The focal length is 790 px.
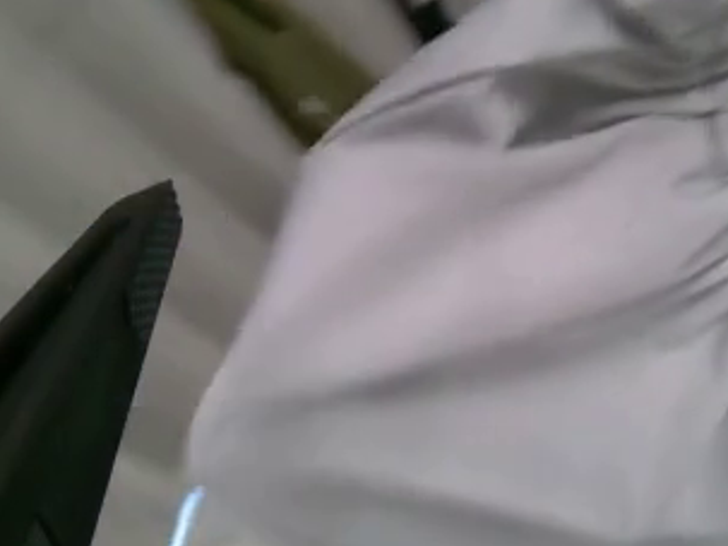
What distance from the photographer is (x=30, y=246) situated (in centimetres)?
117.6

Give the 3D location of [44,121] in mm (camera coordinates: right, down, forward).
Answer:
(-458, -219, 1143)

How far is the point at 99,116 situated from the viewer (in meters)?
1.208

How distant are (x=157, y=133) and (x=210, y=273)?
11.38 inches

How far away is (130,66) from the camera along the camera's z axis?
1.226 metres

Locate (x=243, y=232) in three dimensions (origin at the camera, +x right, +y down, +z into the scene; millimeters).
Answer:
(-220, -77, 1474)

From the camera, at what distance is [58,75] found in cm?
114.3

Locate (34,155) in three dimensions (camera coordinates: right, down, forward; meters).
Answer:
(-0.472, -0.171, 1.147)

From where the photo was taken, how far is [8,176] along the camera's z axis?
1.125m

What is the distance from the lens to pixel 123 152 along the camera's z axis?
49.31 inches

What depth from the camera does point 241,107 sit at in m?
1.374

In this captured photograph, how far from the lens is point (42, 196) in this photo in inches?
46.15

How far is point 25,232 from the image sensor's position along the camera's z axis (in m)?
1.167
